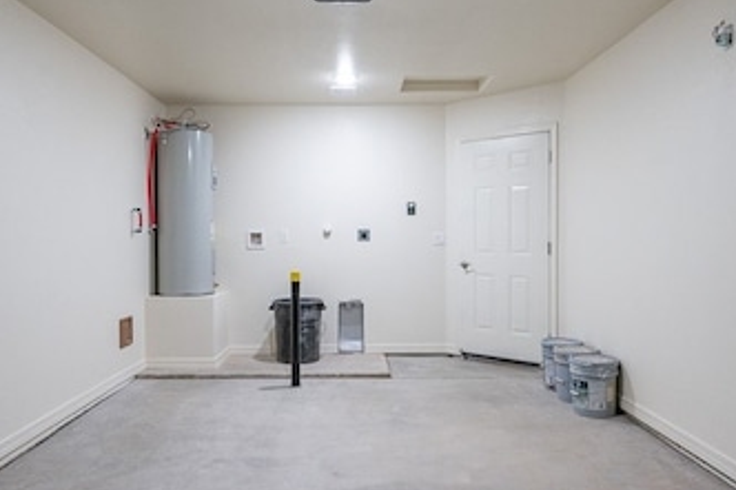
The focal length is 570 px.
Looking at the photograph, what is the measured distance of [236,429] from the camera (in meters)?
3.50

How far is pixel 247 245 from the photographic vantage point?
567 cm

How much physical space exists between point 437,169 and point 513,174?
84 centimetres

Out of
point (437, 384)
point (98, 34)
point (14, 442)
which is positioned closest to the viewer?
point (14, 442)

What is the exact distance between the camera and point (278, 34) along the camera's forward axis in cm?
367

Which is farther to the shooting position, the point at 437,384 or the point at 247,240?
the point at 247,240

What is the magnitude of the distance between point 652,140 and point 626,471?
1.92 meters

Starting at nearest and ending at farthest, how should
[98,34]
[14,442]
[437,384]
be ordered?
[14,442] → [98,34] → [437,384]

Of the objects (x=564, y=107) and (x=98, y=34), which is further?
(x=564, y=107)

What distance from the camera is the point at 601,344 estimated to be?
13.6 feet

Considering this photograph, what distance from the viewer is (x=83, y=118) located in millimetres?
3948

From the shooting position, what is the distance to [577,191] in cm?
457

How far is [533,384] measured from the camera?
4517 mm

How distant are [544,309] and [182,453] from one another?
318 cm

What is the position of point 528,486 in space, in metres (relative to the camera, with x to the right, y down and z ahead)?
(0.75, 1.13, 2.65)

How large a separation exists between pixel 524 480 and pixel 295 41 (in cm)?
297

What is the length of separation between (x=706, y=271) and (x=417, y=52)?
2340 millimetres

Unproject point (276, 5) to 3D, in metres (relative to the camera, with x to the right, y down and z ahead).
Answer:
(-0.52, -1.34, 3.22)

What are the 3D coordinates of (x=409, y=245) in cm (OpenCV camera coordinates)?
(41, 0, 570)

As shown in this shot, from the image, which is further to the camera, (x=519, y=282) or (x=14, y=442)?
(x=519, y=282)

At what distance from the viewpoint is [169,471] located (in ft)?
9.41

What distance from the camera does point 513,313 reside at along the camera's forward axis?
514 cm

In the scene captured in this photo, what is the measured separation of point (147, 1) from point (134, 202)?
204 centimetres
